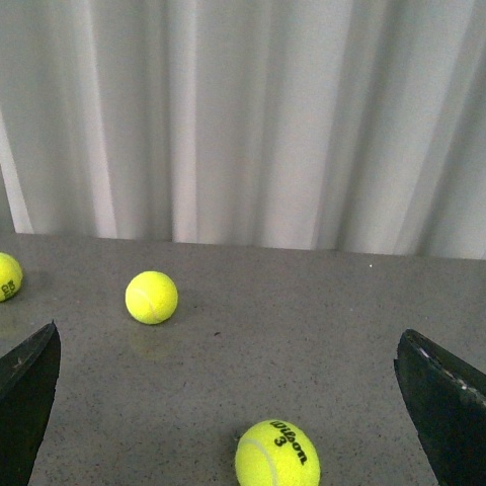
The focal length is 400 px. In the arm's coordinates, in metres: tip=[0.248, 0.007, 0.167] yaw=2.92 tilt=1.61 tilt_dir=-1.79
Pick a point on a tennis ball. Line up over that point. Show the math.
Tennis ball: at (274, 455)
Going straight down, the gripper lands: below the picture
Error right in the picture ≈ 0.052 m
Error up in the picture ≈ 0.121 m
Picture right, in the arm's axes = (cos(yaw), sin(yaw)) = (cos(2.92), sin(2.92)) = (-0.976, 0.220)
Picture up, in the arm's axes = (-sin(yaw), cos(yaw)) = (-0.220, -0.976)
Move = error right × picture right + error up × picture up = 0.052 × (-0.976, 0.220) + 0.121 × (-0.220, -0.976) = (-0.077, -0.107) m
Target = tip + move = (0.248, 0.007) + (-0.077, -0.107) = (0.171, -0.100) m
Length of the move = √((-0.077)² + (-0.107)²) = 0.132 m
Lined up before the move (within 0.02 m)? 0.132 ≥ 0.02, so no
